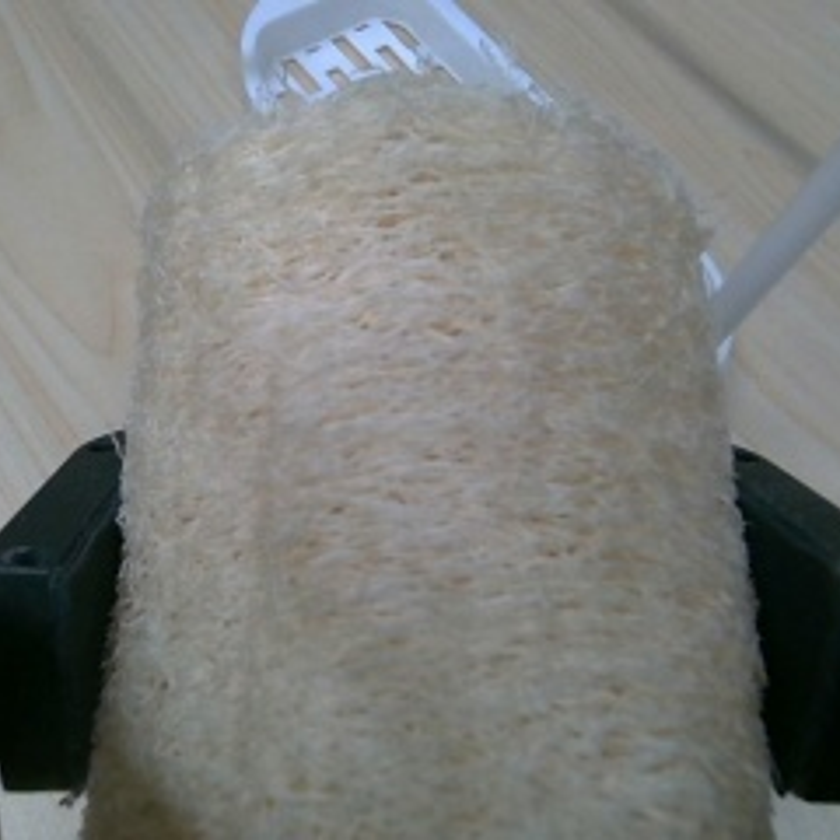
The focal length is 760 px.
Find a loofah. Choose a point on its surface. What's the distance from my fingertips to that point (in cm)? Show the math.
Where the fingertips would meet: at (395, 464), depth: about 11.2 cm
Loofah: at (428, 488), depth: about 6.2 cm
Ahead = object depth - fingertip depth = 6.2 - 11.2 = -5.0 cm
Right of the fingertips: about -0.1 cm
Down from the fingertips: about -0.1 cm
Distance = sqrt(ahead^2 + right^2 + down^2) = sqrt((-5.0)^2 + (-0.1)^2 + (-0.1)^2) = 5.0 cm
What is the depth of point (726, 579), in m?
0.070
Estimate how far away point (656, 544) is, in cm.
6.5
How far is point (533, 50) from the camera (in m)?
0.241
